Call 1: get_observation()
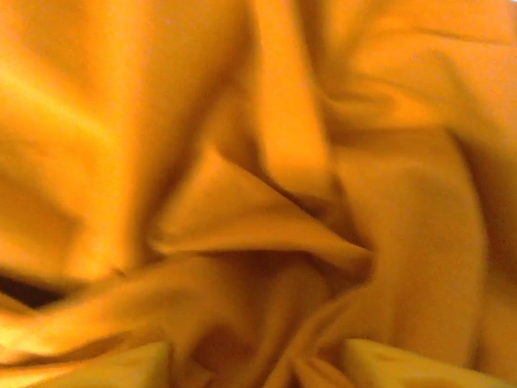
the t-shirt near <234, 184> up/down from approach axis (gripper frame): up by 4 cm
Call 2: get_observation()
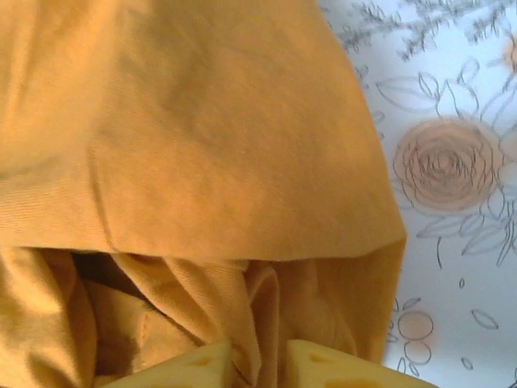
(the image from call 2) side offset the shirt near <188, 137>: left by 2 cm
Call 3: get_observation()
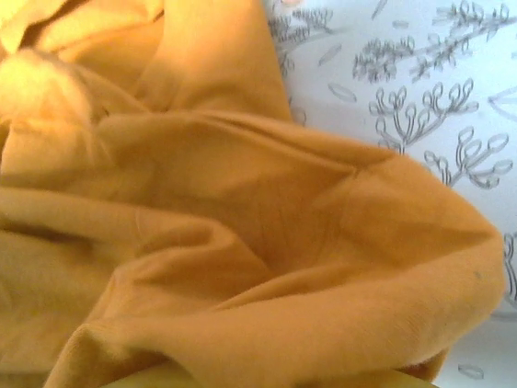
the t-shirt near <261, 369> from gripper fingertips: 3 cm
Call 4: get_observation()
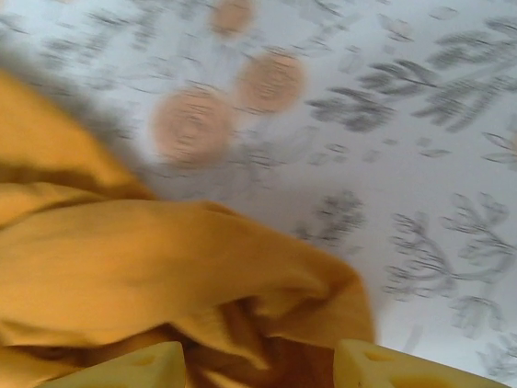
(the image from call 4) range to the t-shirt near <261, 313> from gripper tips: 4 cm
